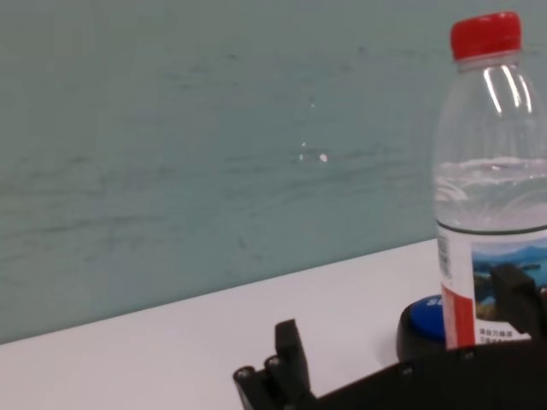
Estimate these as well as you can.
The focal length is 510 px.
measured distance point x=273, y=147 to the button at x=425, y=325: 26.4 cm
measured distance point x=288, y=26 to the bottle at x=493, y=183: 34.2 cm
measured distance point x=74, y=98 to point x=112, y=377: 25.0 cm
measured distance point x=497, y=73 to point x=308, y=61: 31.4 cm
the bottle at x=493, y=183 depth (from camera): 24.6 cm
